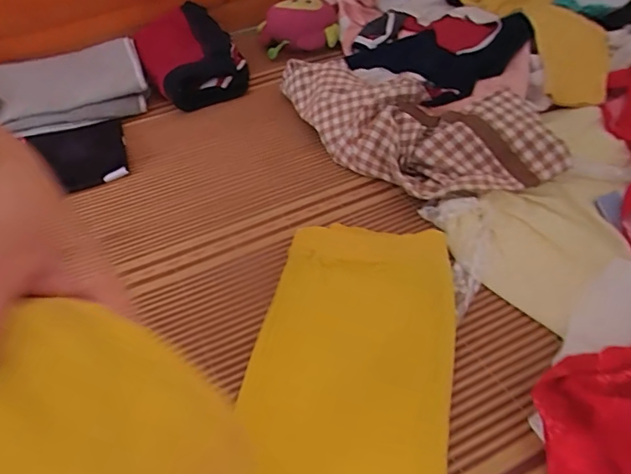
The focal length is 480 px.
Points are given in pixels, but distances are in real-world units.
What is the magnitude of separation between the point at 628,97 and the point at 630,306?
0.36 m

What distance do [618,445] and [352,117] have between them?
1.567 ft

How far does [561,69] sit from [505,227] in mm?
292

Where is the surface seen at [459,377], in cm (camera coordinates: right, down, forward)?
(12.9, 12.6, 42.9)

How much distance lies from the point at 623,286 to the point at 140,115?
2.513 ft

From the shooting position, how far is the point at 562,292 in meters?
0.47

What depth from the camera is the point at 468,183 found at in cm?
55.6

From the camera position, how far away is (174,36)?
3.055 feet

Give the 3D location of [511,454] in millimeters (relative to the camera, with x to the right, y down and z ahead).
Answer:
(155, 172, 378)

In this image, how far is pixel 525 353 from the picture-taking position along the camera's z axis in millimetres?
437

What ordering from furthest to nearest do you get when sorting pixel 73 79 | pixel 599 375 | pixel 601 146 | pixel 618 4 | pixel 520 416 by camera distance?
pixel 73 79 > pixel 618 4 > pixel 601 146 > pixel 520 416 > pixel 599 375

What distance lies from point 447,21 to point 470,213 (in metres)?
0.50

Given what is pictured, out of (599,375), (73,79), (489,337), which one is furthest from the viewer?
(73,79)

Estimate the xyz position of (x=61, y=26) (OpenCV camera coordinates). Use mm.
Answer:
(-510, -423, 960)

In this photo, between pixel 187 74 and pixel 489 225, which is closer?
pixel 489 225

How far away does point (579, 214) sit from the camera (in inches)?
21.22

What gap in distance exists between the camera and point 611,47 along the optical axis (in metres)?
0.67

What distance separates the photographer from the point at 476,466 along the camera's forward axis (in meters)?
0.37

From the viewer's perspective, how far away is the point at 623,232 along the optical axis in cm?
50.8

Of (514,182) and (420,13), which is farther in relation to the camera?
(420,13)

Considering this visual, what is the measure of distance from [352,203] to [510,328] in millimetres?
245

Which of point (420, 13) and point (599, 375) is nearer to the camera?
point (599, 375)

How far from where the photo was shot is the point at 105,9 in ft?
3.16
